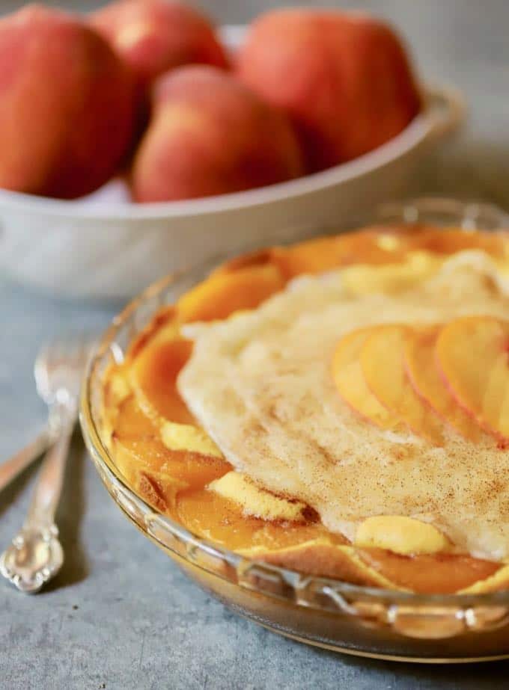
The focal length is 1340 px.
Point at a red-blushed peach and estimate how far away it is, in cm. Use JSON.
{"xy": [331, 79], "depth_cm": 55.1}
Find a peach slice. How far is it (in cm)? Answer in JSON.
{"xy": [238, 523], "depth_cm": 38.4}
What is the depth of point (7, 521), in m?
0.444
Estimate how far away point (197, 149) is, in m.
0.520
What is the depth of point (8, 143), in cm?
51.5
